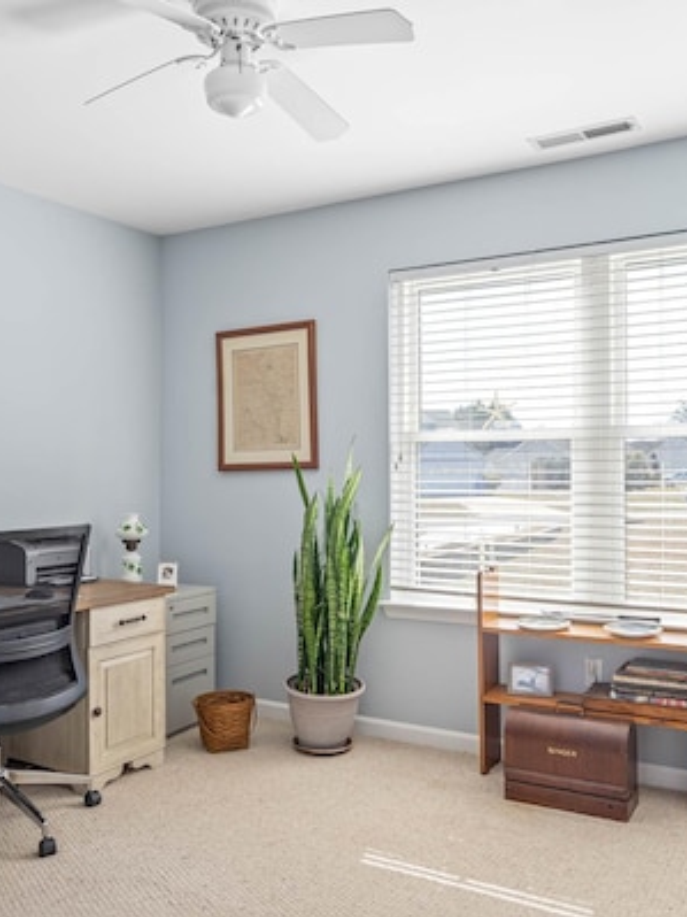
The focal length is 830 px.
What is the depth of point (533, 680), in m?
3.396
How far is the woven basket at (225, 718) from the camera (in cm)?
374.4
